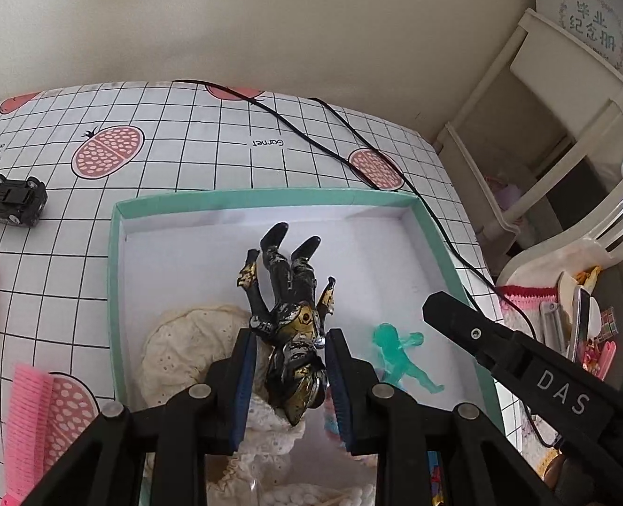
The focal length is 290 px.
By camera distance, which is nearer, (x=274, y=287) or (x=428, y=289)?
(x=274, y=287)

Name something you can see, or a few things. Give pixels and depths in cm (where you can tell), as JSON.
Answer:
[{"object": "black cable", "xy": [348, 126]}, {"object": "cream lace cloth", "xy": [186, 345]}, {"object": "grid-and-pomegranate tablecloth", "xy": [196, 152], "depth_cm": 21.8}, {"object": "black toy car", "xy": [11, 200]}, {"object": "teal-rimmed box", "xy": [243, 198], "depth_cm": 17.8}, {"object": "pink comb", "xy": [27, 430]}]

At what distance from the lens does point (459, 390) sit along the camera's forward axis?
0.623ft

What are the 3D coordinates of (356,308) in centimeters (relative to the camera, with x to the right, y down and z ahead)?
(3.1, 3.8, 19.3)

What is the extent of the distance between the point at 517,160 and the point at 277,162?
1.811 feet

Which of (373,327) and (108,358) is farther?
(373,327)

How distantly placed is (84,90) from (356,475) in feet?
1.426

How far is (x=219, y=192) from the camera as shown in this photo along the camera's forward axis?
16.7 cm

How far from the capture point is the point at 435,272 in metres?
0.223

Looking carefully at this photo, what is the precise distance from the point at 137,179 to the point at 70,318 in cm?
11.5

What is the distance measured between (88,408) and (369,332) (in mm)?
183

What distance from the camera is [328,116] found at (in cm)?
30.9

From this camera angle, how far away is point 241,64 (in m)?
0.325

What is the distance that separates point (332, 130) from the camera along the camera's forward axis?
297 millimetres

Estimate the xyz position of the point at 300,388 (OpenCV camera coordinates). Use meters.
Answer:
(-0.004, 0.057, 0.113)

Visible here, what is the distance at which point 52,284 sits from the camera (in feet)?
0.416

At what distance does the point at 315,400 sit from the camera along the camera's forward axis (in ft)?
0.375

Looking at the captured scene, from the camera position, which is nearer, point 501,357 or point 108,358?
point 501,357
